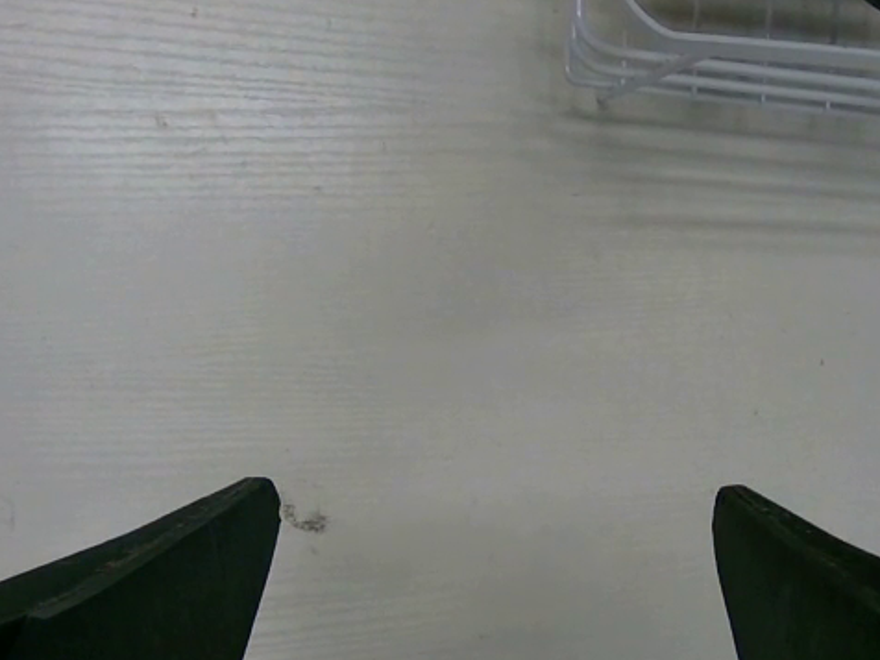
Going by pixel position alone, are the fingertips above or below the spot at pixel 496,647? Above.
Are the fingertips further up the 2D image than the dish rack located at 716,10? No.
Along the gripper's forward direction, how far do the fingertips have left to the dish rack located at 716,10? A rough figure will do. 0.24 m.
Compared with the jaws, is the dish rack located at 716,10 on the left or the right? Right.
